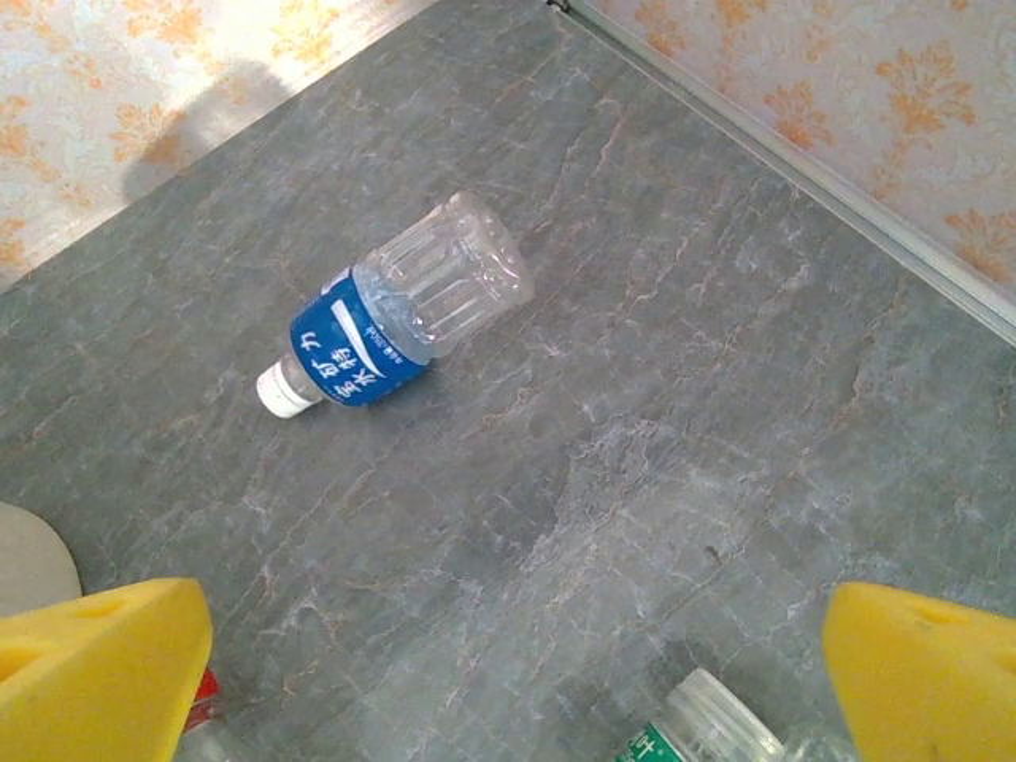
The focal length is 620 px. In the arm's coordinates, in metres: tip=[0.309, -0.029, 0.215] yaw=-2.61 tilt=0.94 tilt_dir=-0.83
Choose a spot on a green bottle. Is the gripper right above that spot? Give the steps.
Green bottle: at (699, 734)
Where the gripper would land: (644, 657)
Error right in the picture ~ 0.021 m
Error up in the picture ~ -0.026 m
Picture right, in the arm's axes = (cos(yaw), sin(yaw)) = (cos(-2.61), sin(-2.61)) = (-0.862, -0.507)
Picture up, in the arm's axes = (-sin(yaw), cos(yaw)) = (0.507, -0.862)
Move = error right * picture right + error up * picture up = 0.021 * (-0.862, -0.507) + (-0.026) * (0.507, -0.862) = (-0.031, 0.012) m
Goal = tip + move = (0.309, -0.029) + (-0.031, 0.012) = (0.278, -0.017) m
Distance to move = sqrt((-0.031)**2 + 0.012**2) = 0.033 m
Lined up (within 0.02 m)? 0.033 >= 0.02, so no
